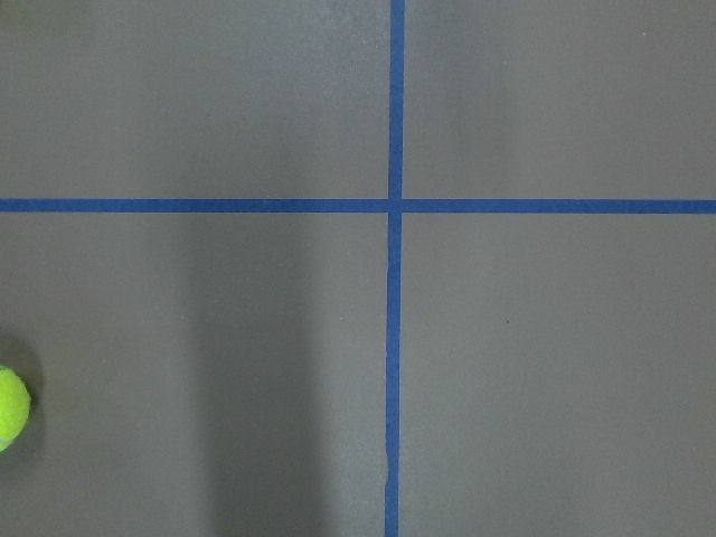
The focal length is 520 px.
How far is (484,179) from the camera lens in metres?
0.378

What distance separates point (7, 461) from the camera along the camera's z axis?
39.4cm

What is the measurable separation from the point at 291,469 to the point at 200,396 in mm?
88

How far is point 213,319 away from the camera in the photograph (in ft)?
1.270

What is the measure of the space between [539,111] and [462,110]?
0.056 m

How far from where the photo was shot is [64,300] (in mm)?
389

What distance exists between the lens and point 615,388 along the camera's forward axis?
1.249ft

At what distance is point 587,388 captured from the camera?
381mm

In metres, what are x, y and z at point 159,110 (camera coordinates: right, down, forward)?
(-0.148, -0.116, 0.383)

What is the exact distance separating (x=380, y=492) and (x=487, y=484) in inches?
3.13

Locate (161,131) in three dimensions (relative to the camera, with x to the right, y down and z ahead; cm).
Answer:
(-14.6, -10.1, 38.4)

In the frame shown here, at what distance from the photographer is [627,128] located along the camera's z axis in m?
0.374

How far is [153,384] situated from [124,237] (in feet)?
0.369

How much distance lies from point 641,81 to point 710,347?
201 millimetres

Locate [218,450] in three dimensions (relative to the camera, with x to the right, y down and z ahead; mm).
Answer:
(-106, 139, 390)

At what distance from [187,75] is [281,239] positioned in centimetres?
14.0

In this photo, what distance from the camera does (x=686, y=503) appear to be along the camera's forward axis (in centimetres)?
38.2

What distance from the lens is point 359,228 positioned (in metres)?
0.382
